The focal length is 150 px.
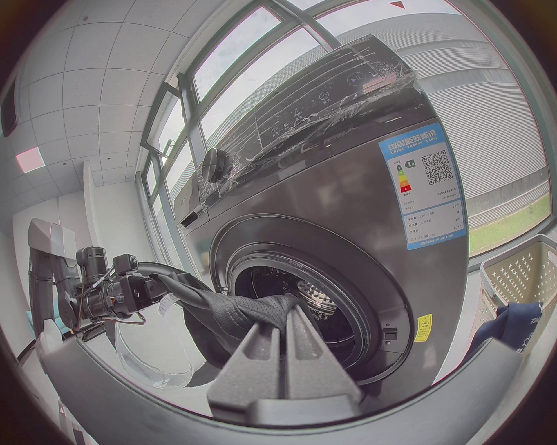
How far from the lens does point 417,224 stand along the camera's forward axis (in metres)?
0.113

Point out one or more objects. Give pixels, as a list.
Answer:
- dark blue cloth (516, 328)

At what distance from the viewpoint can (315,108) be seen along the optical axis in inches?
5.16

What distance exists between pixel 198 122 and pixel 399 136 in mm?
1990

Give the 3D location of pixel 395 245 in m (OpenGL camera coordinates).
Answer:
(0.120, -0.024, -0.130)

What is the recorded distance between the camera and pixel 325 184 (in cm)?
15.6

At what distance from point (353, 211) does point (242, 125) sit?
196 mm

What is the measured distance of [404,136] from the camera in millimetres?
101

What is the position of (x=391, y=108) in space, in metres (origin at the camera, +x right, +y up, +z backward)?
(0.104, 0.105, -0.097)

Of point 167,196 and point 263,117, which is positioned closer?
point 263,117

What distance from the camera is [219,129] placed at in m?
1.285

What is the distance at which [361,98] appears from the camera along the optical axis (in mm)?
104

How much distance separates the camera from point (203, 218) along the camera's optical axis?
12.46 inches

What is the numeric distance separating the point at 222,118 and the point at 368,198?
63.33 inches

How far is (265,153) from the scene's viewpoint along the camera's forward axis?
0.177 meters

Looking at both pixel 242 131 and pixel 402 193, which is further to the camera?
pixel 242 131

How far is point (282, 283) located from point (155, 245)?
380.6 cm
